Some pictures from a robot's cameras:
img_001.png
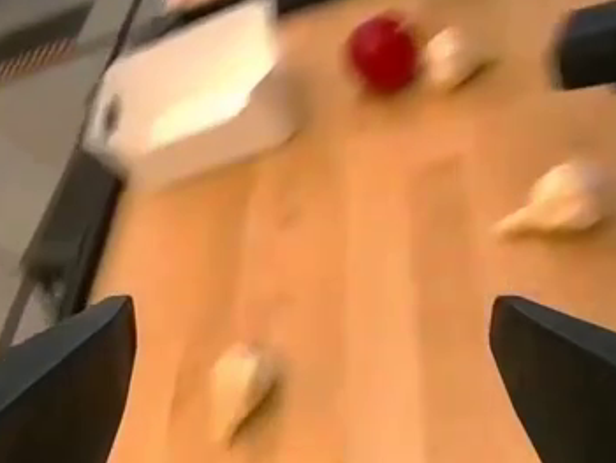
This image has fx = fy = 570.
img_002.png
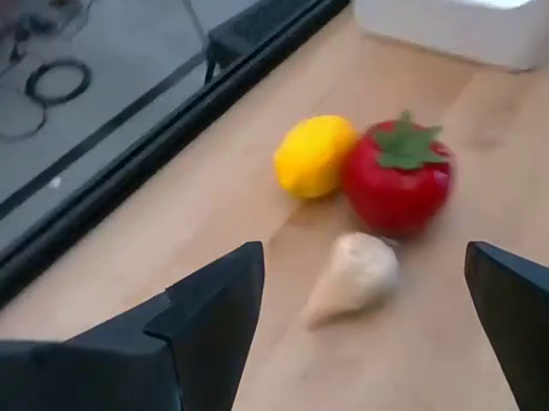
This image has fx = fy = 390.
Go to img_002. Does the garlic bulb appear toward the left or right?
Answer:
right
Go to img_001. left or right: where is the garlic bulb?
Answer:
right
